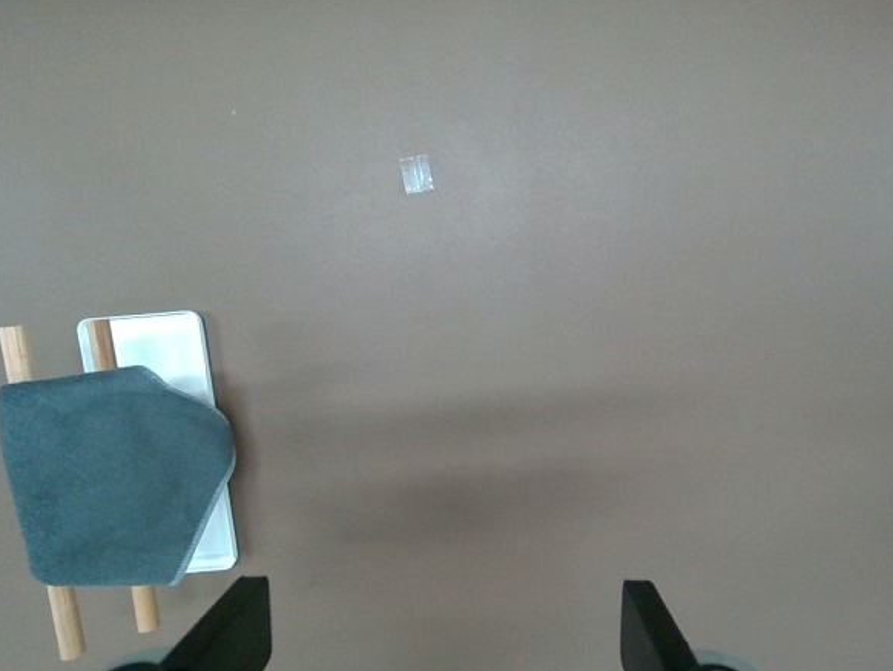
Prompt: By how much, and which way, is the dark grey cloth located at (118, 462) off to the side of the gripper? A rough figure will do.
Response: left by 26 cm

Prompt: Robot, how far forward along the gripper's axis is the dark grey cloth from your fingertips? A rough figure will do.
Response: around 27 cm

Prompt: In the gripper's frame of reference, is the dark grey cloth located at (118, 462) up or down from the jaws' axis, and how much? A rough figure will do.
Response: down by 3 cm

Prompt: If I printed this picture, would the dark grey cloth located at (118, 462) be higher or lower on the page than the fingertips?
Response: higher

